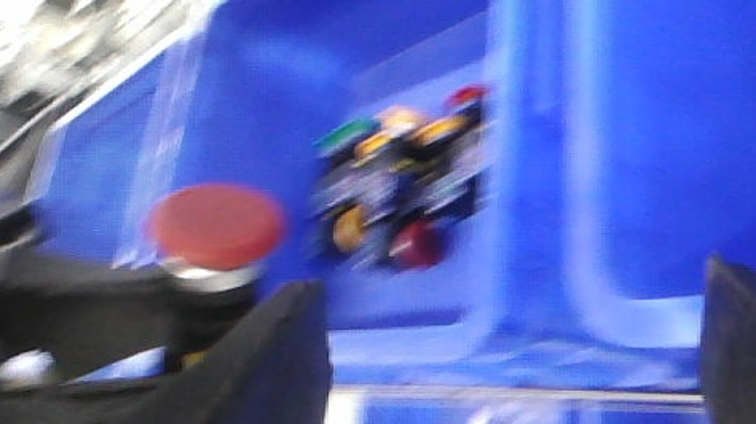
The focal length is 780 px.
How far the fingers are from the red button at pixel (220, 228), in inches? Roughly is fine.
I estimate 6 inches.
